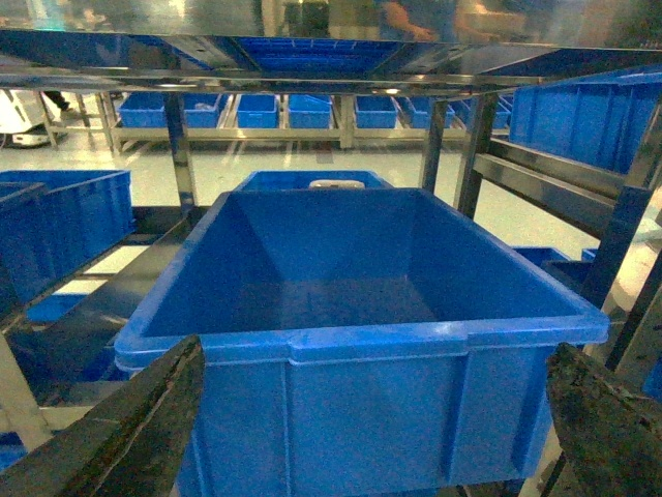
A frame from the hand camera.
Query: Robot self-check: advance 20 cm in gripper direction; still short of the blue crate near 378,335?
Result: No
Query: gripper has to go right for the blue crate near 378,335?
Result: Yes
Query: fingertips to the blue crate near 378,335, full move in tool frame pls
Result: Right by 1.5 cm, down by 11.0 cm, forward by 13.1 cm
